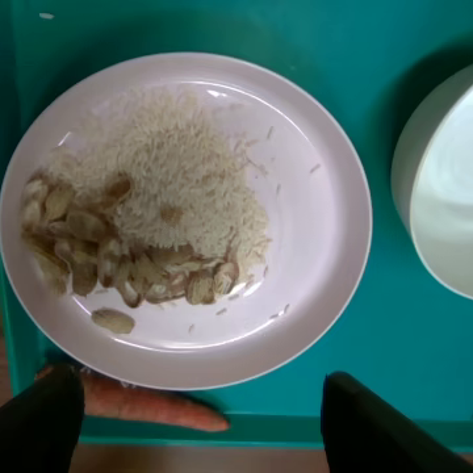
the plate at column 314, row 250 lateral offset from the fingertips (cm): 6.2 right
fingertip-to-teal tray at column 178, row 28 displacement (cm): 1.1 left, 7.3 up, 14.3 forward
the plate at column 314, row 250 depth along approach from the fingertips (cm): 14.0
